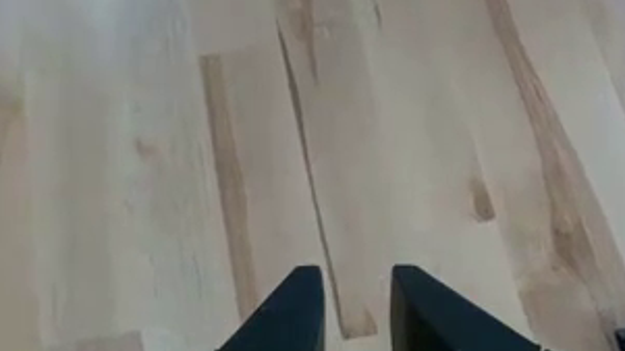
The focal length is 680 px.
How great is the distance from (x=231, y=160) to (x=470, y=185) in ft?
0.391

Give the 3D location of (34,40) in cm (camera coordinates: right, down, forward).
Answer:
(-14.3, -6.9, 34.4)

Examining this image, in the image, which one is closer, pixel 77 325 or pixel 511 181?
pixel 77 325

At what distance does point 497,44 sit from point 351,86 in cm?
8.7

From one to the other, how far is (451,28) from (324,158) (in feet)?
0.353

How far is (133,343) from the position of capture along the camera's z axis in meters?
0.293

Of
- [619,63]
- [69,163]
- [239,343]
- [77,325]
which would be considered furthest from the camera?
[619,63]

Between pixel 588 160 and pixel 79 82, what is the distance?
26.3 cm

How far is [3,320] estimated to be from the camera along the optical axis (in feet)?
0.955

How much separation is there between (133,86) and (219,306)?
0.120 m

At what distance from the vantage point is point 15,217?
0.309 m

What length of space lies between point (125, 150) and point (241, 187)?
59 mm

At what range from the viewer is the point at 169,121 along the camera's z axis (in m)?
0.335

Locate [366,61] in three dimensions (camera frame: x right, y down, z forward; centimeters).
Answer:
(2.8, -6.0, 35.9)

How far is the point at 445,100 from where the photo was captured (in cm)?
35.4

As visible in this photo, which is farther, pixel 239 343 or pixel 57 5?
pixel 57 5

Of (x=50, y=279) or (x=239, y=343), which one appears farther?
(x=50, y=279)

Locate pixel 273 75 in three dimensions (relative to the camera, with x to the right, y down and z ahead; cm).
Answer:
(-2.1, -5.1, 35.0)

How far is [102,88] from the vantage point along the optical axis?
1.110 ft

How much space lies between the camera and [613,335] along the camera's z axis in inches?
12.41

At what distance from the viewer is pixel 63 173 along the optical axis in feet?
1.047

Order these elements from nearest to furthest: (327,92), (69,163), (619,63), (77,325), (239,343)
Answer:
(239,343)
(77,325)
(69,163)
(327,92)
(619,63)

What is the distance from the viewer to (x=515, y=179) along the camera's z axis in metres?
0.341
